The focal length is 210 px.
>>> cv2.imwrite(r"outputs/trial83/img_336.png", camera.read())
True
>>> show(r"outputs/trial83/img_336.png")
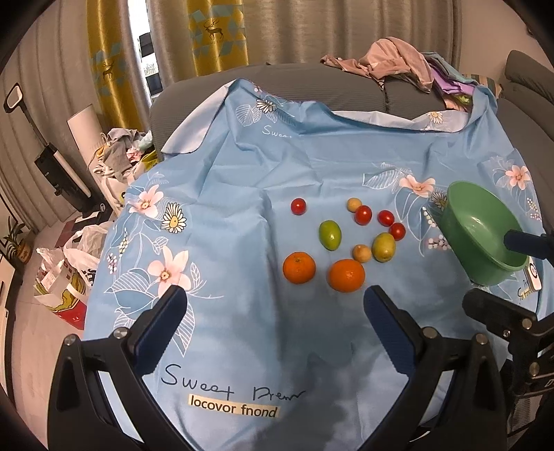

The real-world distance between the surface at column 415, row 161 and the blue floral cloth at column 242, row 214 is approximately 46 centimetres.
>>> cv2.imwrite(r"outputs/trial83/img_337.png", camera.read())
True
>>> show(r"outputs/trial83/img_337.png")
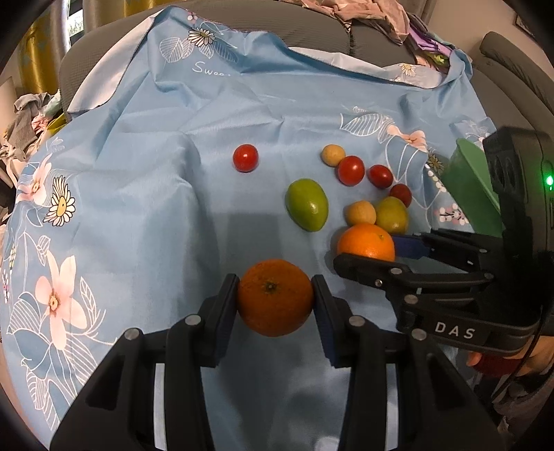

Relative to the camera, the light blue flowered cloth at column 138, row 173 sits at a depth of 16 centimetres.
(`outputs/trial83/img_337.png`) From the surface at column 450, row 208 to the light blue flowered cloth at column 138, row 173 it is 33 centimetres.
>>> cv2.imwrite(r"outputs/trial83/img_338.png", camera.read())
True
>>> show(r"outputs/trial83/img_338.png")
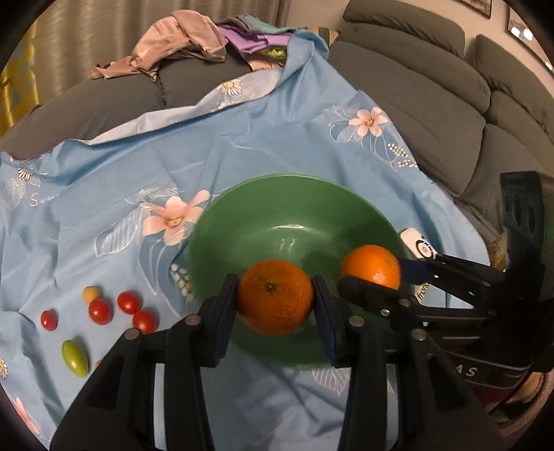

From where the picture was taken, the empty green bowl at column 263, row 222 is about 27 centimetres away.
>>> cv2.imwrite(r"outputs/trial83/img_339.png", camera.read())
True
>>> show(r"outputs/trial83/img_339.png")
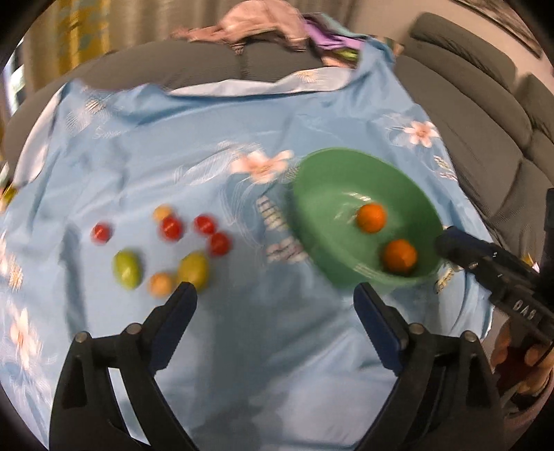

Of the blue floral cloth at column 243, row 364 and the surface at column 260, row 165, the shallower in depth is the blue floral cloth at column 243, row 364.
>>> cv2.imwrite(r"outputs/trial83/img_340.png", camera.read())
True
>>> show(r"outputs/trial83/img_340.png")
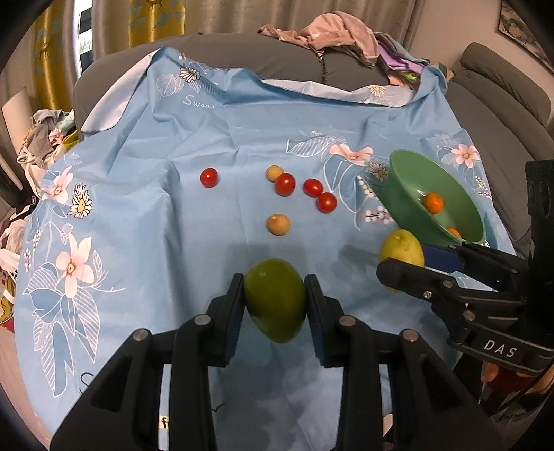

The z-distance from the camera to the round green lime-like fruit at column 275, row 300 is 10 centimetres.
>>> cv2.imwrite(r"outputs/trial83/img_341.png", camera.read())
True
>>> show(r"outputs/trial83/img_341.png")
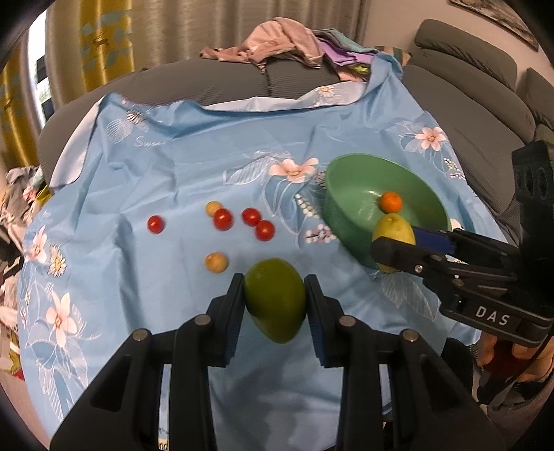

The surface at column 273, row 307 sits 9 centimetres from the camera.
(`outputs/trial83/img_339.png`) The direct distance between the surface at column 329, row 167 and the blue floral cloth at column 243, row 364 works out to 27 centimetres.
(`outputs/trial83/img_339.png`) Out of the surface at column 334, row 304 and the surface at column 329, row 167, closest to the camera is the surface at column 334, row 304.
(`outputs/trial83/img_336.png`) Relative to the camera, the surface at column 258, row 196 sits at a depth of 35 centimetres.
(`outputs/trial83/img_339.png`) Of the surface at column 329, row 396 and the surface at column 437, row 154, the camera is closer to the surface at column 329, row 396.
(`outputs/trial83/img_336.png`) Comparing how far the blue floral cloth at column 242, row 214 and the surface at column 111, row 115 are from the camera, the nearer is the blue floral cloth at column 242, row 214.
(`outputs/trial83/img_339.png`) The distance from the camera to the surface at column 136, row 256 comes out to 22 centimetres.
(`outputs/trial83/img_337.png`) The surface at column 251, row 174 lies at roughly 21 centimetres from the camera.
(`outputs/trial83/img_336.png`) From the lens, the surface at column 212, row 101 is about 49 centimetres away.
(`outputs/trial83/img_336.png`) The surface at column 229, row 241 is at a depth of 32 centimetres.
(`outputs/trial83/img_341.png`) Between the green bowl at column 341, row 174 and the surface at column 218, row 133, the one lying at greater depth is the surface at column 218, row 133.
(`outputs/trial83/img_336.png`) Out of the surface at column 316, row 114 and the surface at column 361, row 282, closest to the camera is the surface at column 361, row 282.
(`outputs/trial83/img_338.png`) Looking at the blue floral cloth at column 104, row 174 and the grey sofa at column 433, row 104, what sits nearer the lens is the blue floral cloth.
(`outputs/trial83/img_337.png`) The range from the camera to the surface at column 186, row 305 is 12 centimetres.
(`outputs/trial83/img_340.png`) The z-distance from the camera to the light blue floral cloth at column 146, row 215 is 23 centimetres.
